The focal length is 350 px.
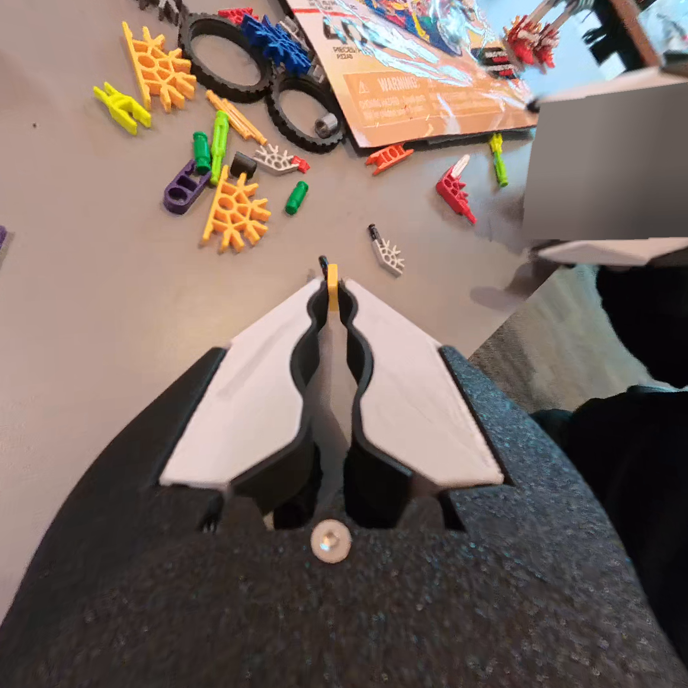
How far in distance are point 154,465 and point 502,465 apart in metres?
0.07

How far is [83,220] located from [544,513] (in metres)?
0.15

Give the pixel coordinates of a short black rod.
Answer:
(323, 261)

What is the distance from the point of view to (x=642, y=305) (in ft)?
1.00

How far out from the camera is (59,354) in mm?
106

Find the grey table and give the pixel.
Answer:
(58, 353)

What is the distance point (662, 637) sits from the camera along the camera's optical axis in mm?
49

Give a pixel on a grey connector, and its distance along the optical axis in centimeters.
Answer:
(388, 256), 18.2 centimeters

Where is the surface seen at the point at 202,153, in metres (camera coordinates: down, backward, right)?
(-0.080, -0.138, -0.059)

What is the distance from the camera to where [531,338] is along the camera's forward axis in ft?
4.96

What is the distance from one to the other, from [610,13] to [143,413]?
182.4cm

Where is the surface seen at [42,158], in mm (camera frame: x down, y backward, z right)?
(-64, -114, -104)

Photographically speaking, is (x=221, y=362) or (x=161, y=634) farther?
(x=221, y=362)

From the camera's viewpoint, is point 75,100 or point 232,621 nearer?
point 232,621

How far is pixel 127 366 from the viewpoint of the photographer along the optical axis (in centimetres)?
11.4

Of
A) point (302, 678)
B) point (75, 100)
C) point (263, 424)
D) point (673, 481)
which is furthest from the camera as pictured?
point (673, 481)

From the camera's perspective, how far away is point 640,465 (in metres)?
0.25

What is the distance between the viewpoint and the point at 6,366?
99 mm

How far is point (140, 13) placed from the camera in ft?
0.47

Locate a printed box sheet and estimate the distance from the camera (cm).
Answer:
(395, 38), 21.5 cm

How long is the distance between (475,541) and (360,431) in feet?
0.09
